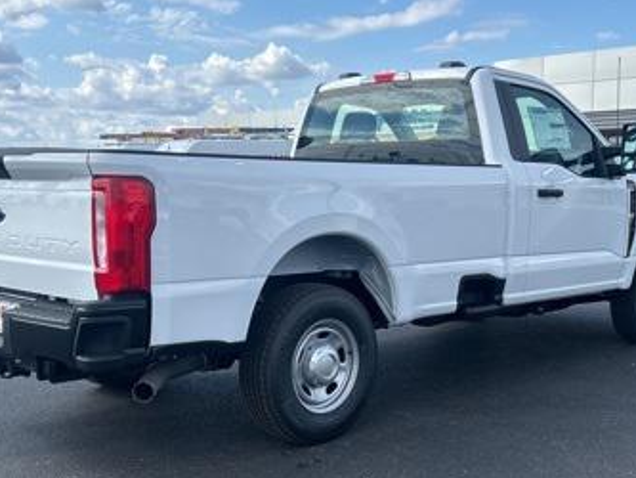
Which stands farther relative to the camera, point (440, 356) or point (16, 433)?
point (440, 356)

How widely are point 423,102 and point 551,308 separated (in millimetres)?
1787

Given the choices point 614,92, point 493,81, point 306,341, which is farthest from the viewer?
point 614,92

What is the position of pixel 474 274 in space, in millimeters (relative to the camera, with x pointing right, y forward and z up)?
(969, 5462, -220)

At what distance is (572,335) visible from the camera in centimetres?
780

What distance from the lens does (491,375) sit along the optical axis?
631cm

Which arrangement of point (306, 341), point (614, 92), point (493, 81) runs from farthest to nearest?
point (614, 92) → point (493, 81) → point (306, 341)

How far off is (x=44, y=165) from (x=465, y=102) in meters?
2.89

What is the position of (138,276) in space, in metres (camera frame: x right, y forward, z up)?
(-0.77, 3.82, -0.16)

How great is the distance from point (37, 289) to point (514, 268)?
3.06 m

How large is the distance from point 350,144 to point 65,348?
10.4ft

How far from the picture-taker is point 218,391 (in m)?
5.92

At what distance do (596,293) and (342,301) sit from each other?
110 inches

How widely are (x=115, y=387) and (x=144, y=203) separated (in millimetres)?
2404

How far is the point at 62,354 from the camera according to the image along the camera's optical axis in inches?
150

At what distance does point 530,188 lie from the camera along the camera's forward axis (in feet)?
19.1

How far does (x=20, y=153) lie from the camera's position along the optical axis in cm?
416

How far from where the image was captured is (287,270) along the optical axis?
4588 millimetres

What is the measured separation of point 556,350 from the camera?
7.15 meters

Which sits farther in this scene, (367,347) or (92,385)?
(92,385)

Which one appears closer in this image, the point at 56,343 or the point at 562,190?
the point at 56,343

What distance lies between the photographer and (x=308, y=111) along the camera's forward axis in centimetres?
693

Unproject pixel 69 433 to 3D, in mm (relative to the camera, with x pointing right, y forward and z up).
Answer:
(-1438, 5076, -1123)
